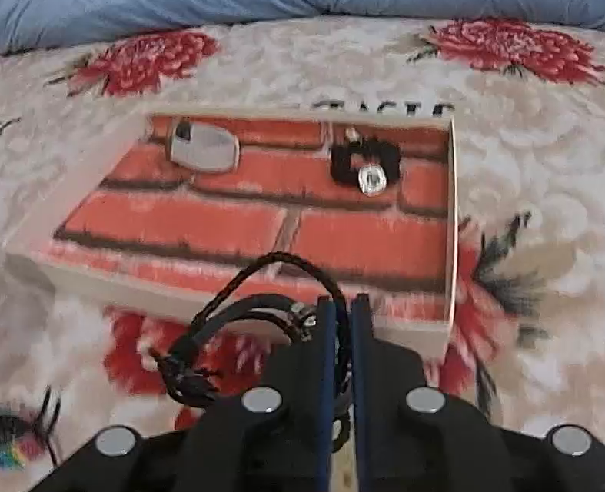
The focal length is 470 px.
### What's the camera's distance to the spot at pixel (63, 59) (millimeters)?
Somewhere near 768 mm.

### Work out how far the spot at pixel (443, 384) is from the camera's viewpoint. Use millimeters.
261 mm.

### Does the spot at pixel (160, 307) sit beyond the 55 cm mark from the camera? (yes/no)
No.

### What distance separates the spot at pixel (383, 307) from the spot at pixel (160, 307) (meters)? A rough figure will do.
Best guess: 0.14 m.

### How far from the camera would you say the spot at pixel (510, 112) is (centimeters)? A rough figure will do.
Depth: 46 cm.

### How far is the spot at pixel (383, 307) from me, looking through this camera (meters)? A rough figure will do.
Somewhere near 0.30 m.

